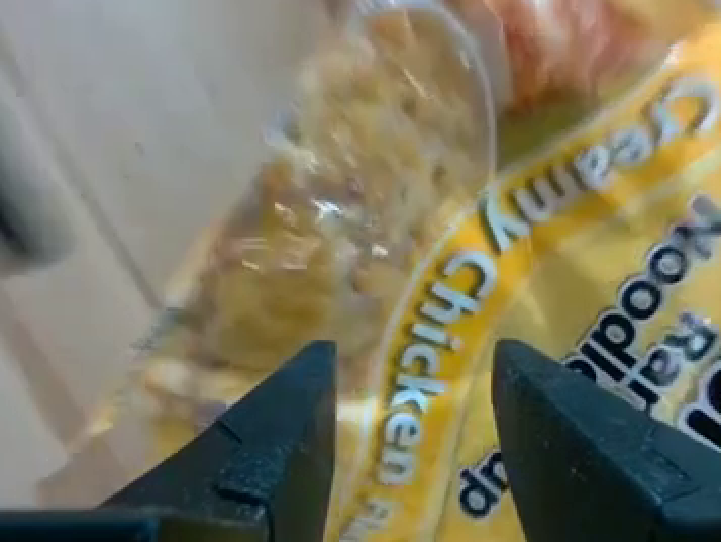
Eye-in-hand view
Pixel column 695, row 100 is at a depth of 0.105 m.
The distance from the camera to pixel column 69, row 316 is 0.175 m.
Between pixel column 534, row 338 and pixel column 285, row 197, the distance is 0.054 m.
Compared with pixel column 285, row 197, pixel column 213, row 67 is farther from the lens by 0.034 m.
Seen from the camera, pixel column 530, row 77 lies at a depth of 0.111 m.
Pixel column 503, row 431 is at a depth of 0.101 m.
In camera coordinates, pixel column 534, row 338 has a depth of 0.112 m.
